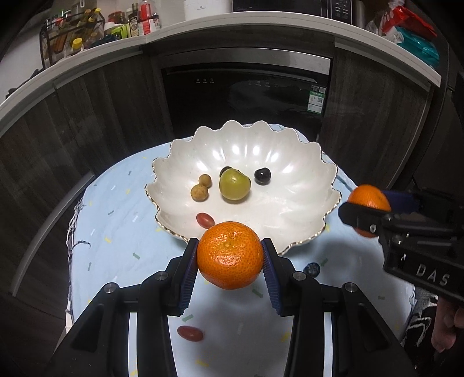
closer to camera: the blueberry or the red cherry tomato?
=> the blueberry
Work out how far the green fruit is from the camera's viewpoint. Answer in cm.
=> approximately 25.7 cm
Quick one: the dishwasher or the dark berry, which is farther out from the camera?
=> the dishwasher
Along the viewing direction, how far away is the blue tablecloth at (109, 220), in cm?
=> approximately 26.9 cm
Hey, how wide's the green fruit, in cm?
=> approximately 4.8 cm
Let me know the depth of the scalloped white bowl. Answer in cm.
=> approximately 22.7 cm
